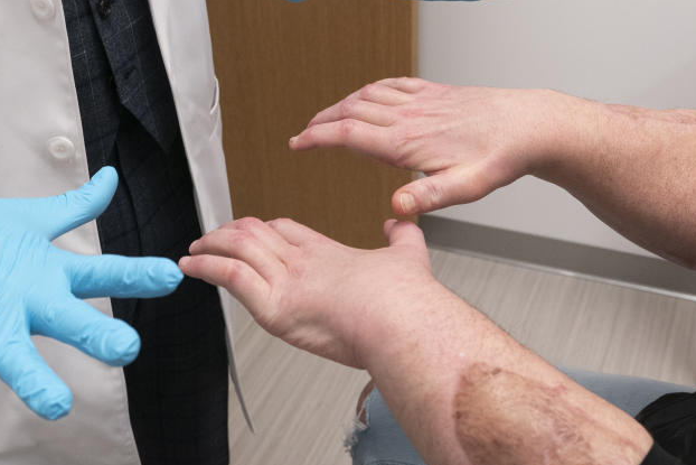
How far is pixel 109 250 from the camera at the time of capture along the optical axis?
3.35 feet

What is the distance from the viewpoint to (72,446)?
3.43 feet

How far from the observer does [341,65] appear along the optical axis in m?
1.90

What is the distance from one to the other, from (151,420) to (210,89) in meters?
0.50

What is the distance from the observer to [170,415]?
1193 mm

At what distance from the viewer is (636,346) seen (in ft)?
6.46

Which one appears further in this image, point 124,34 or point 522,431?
point 124,34

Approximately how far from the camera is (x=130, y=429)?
1062mm

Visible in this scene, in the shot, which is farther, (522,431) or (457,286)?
(457,286)

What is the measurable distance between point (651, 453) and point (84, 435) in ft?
2.34

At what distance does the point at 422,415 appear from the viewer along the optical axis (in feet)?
2.22

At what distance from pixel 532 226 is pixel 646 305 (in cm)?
35

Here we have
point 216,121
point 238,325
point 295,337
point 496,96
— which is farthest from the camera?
point 238,325

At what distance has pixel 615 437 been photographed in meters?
0.63

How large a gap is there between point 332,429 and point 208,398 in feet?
1.97

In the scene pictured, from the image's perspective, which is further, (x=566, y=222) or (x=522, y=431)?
(x=566, y=222)

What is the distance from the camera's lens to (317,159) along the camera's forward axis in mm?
2094

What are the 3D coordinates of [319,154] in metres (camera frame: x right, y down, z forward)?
(-0.07, -0.20, 2.07)

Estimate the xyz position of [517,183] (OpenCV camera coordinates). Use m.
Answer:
(0.44, -0.13, 2.13)

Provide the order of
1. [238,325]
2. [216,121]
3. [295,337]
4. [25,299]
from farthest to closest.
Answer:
[238,325]
[216,121]
[295,337]
[25,299]

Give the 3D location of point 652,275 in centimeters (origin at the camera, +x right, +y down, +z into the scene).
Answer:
(79, 11, 214)

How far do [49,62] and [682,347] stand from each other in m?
1.63

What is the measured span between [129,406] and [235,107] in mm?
1088
